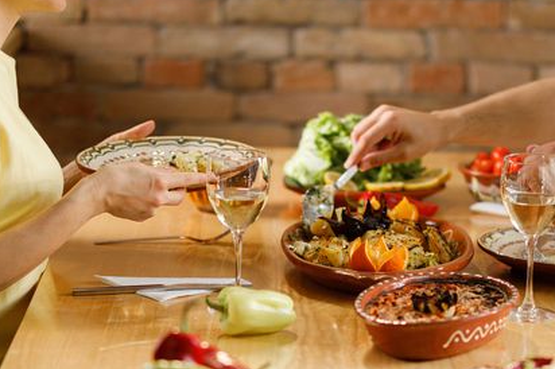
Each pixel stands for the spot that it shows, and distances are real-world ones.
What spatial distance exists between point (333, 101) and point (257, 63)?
0.23 m

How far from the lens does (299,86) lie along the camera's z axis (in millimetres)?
3788

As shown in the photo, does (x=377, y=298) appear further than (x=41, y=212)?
No

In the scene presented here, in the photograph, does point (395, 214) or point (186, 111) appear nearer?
point (395, 214)

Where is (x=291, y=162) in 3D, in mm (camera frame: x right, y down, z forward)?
(27, -42, 2655)

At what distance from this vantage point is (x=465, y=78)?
3.75 meters

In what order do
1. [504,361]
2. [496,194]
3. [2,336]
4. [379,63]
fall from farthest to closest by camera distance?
[379,63], [496,194], [2,336], [504,361]

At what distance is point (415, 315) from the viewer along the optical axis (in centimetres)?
166

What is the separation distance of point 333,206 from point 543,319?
54cm

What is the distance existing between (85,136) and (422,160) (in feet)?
4.36

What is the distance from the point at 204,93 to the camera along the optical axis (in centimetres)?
381

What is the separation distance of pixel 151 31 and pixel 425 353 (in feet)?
7.48

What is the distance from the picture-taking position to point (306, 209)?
2.26 metres

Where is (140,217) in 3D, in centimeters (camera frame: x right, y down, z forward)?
(-20, 5, 202)

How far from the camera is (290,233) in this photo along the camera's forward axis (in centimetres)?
214

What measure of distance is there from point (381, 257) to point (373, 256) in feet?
0.05

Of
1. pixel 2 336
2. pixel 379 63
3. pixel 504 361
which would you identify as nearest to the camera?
pixel 504 361

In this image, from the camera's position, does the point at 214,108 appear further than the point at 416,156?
Yes

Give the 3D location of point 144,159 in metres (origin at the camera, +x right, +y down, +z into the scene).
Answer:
(-0.23, -0.04, 2.45)

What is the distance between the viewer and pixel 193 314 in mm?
1838

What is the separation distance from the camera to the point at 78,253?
218 cm

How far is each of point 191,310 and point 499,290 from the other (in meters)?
0.41

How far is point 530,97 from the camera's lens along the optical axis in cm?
274
